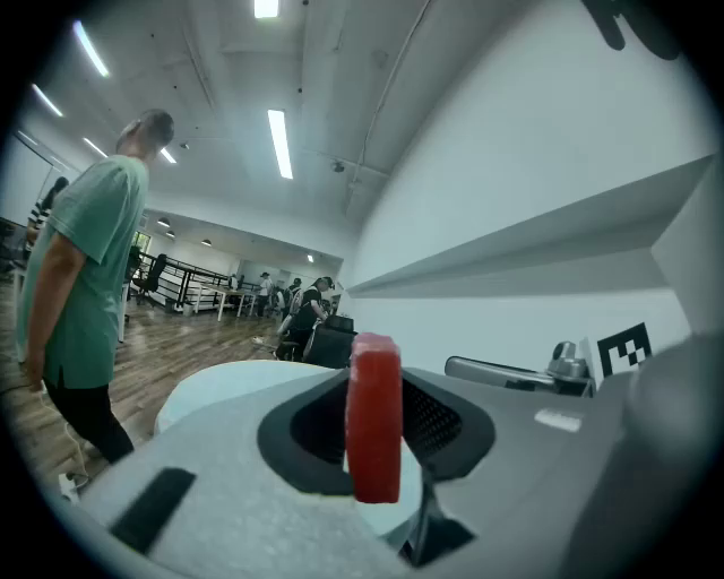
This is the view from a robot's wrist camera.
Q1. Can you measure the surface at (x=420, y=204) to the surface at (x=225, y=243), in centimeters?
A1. 575.1 cm

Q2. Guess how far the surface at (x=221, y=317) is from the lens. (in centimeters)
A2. 345.4 cm

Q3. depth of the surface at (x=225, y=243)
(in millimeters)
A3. 4306 mm

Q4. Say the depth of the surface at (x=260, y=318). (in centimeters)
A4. 460.9 cm

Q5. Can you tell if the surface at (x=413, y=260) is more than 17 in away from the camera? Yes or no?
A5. yes

